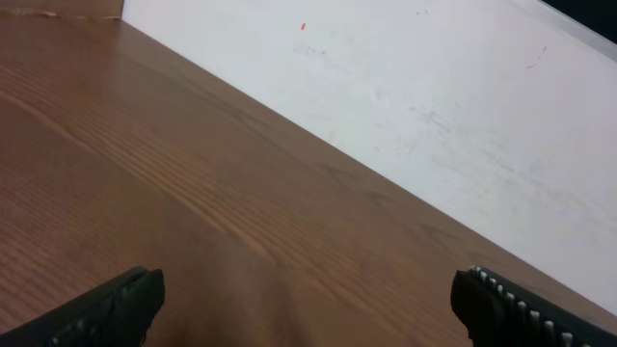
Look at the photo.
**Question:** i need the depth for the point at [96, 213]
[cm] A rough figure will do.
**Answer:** It's about 28cm away.

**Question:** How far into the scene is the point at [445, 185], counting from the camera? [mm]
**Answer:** I'd estimate 612mm.

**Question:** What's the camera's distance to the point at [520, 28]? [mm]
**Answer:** Close to 482mm.

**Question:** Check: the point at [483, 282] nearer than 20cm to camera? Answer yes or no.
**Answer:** Yes.

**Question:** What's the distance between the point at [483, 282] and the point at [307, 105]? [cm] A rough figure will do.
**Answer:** Just about 56cm.

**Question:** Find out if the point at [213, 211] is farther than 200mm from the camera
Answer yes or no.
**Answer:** Yes.

